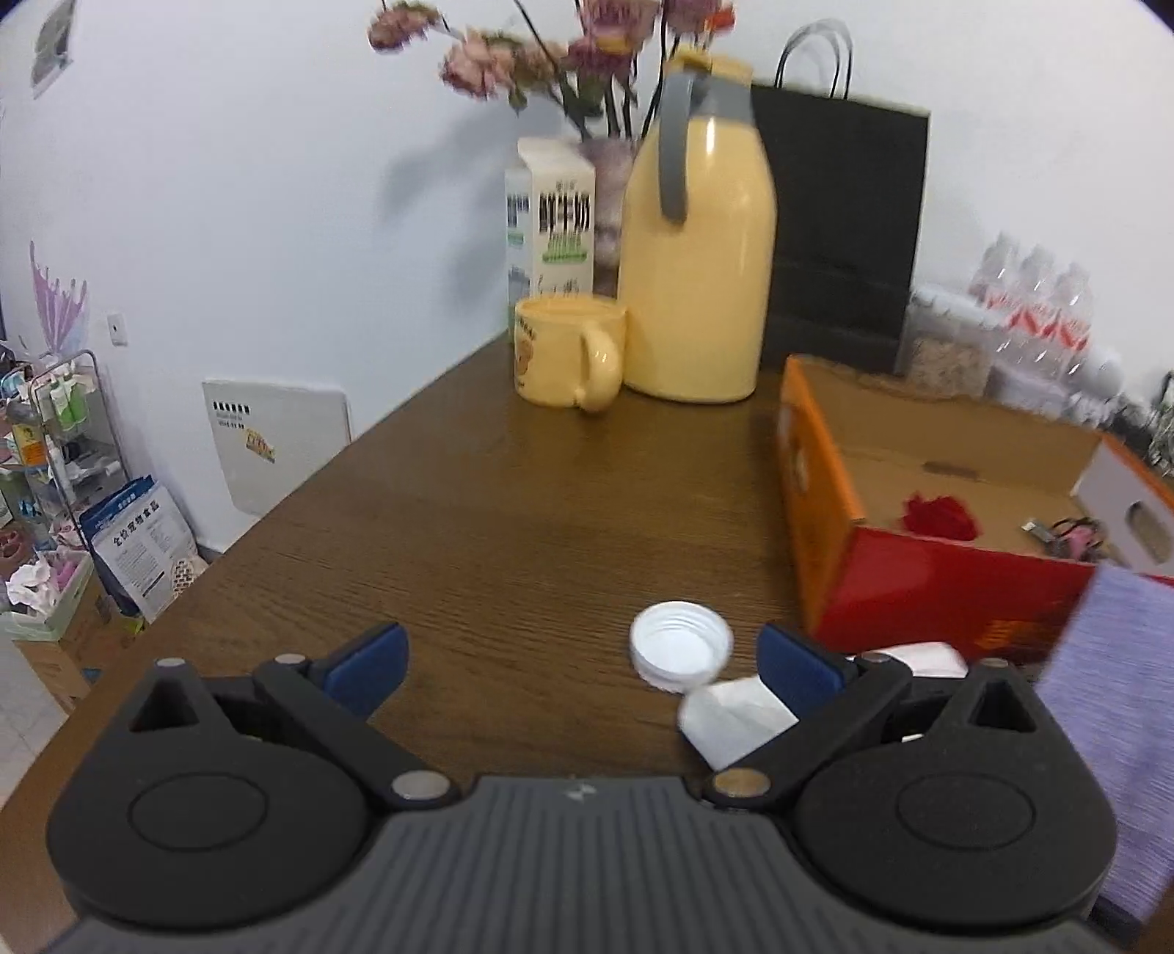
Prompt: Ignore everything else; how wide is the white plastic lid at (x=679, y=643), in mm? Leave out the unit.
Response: 41

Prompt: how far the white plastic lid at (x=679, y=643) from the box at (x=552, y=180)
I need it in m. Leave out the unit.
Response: 0.452

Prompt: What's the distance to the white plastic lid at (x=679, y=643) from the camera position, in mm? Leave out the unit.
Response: 212

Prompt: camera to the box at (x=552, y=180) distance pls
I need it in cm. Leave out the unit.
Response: 47.3

